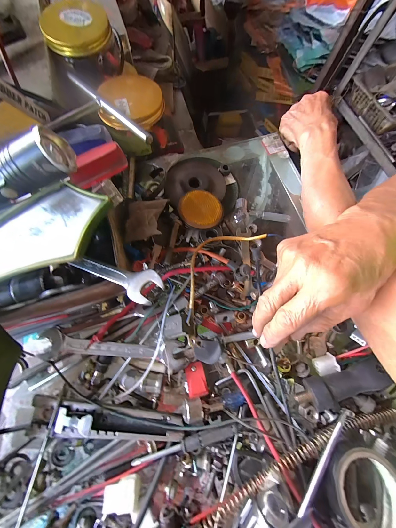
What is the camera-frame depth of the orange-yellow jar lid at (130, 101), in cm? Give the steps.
Opposite edges: (99, 110), (164, 109)
True size across the view: about 8.4 cm
Apparent size = sqrt((164 - 99)^2 + (110 - 109)^2) = 65 px
Focal length: about 200 px
Distance from the camera = focal length * true size / apparent size = 200 * 8.4 / 65 = 25.8 cm
